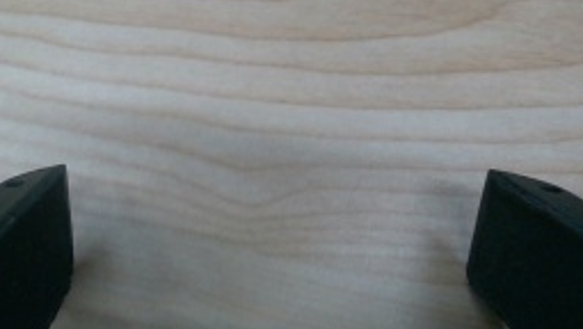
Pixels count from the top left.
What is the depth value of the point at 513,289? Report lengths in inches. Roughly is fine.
Approximately 3 inches.
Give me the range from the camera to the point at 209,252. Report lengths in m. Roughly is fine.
The camera is 0.10 meters from the point at 209,252.
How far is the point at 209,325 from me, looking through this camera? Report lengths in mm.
The depth is 98 millimeters.
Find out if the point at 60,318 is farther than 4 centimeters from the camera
Yes.
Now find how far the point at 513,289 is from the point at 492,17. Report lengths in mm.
That's roughly 88 millimeters.
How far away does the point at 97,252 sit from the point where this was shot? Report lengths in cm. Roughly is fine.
Close to 10 centimeters.
